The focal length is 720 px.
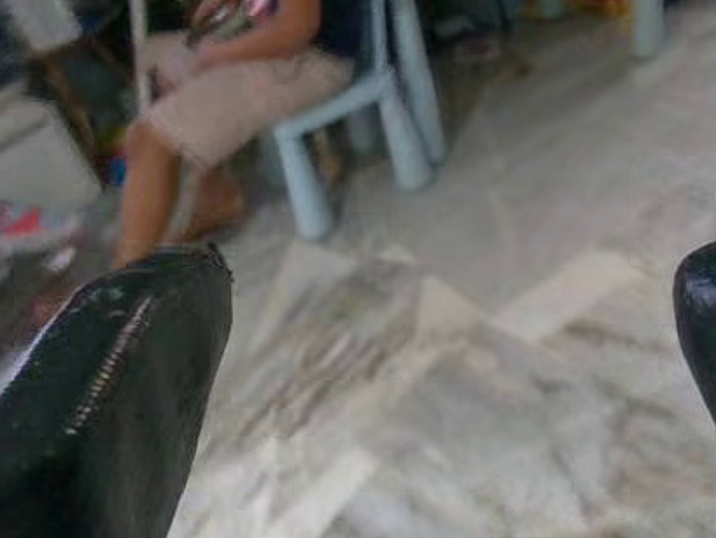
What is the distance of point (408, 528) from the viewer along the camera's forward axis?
0.995 meters

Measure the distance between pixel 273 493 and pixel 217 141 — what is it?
0.640m

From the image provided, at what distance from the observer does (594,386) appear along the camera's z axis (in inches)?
42.49

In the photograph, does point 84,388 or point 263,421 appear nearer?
point 84,388

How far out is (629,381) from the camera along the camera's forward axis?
1068 millimetres

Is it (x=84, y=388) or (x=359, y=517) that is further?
(x=359, y=517)

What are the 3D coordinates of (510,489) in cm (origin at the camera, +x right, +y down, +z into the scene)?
(21.2, 30.6, 99.4)

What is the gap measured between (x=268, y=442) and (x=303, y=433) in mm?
58

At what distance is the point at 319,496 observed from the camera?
1.071 m

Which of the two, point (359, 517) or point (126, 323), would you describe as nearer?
point (126, 323)

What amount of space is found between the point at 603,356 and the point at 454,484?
315 mm

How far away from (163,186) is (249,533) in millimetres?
649

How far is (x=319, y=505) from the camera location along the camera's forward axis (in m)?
1.061

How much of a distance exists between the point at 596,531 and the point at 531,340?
342 mm

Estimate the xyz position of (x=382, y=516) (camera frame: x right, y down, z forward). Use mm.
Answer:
(35, 346, 1020)

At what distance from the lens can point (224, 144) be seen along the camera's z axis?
1362 mm

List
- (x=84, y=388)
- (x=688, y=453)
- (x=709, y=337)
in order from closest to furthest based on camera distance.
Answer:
(x=84, y=388)
(x=709, y=337)
(x=688, y=453)

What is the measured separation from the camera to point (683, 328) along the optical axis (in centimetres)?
10.1

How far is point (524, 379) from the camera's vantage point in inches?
44.23

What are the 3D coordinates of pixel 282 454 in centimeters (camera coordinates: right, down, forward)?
(-11.7, 29.0, 114.7)

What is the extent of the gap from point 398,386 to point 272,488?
251mm

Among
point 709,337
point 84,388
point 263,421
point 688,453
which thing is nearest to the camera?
point 84,388

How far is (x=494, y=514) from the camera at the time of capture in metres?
0.975
